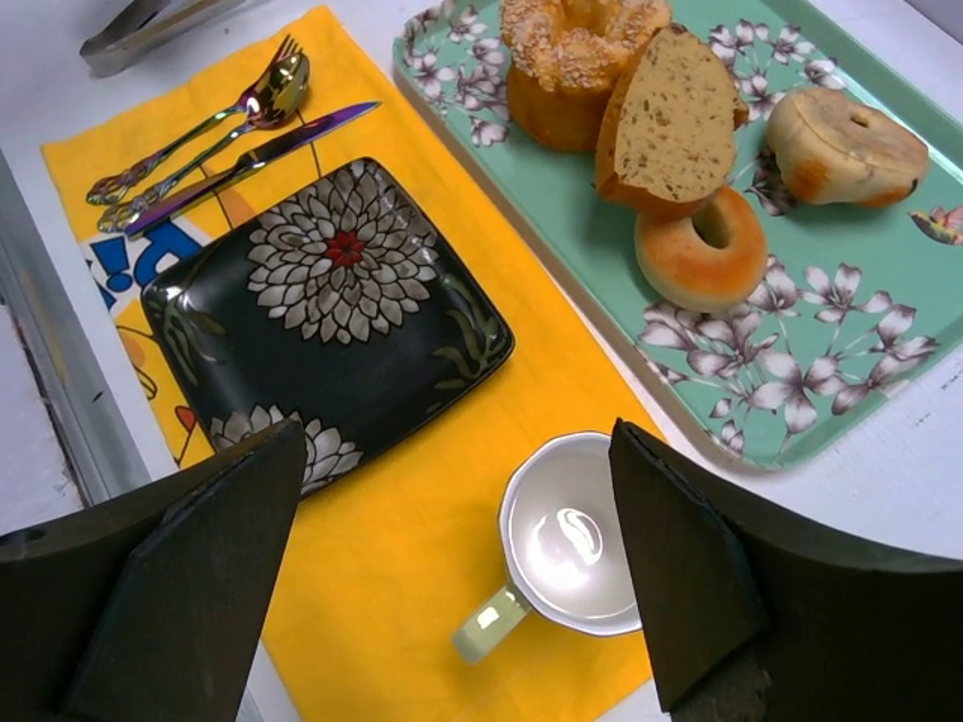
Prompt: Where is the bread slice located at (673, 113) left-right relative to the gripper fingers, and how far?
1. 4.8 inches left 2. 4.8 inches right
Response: 2

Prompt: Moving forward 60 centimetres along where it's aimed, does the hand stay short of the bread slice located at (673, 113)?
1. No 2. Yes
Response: 1

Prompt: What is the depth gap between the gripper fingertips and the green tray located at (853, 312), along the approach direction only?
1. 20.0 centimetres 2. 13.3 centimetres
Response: 1

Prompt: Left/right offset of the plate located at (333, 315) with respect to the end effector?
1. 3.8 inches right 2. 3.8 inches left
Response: 2

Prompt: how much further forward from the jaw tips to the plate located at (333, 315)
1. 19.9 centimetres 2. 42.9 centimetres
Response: 1

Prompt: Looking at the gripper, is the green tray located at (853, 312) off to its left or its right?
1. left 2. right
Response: 2

